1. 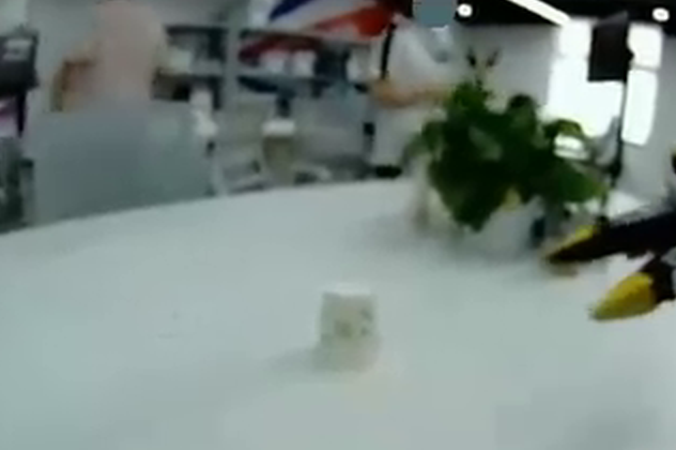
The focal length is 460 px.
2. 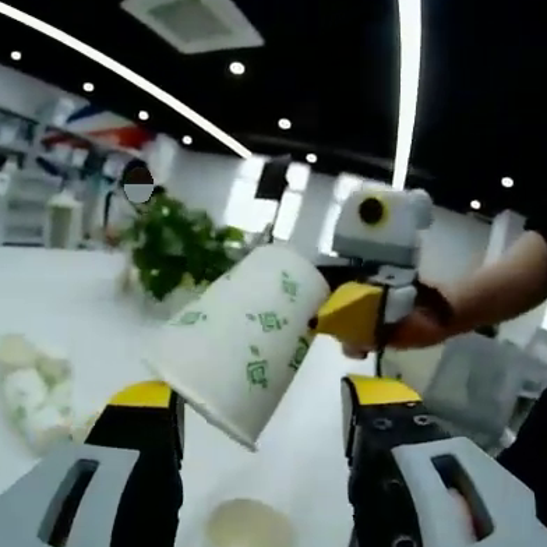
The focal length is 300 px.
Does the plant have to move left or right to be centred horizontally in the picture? Right
